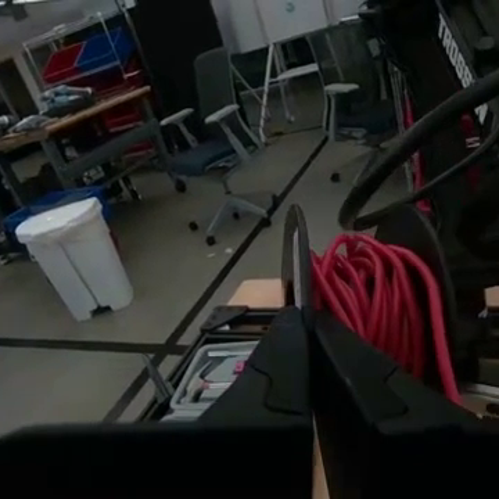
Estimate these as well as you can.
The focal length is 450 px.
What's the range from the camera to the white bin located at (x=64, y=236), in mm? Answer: The white bin located at (x=64, y=236) sits about 2340 millimetres away.
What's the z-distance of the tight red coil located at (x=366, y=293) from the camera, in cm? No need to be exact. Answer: The depth is 13 centimetres.
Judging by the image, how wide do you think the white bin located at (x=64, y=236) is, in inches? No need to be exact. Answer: It's about 15 inches across.
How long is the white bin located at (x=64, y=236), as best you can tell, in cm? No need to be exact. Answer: Estimated 61 centimetres.
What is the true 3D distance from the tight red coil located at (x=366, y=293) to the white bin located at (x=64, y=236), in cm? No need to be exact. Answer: Roughly 248 centimetres in a straight line.
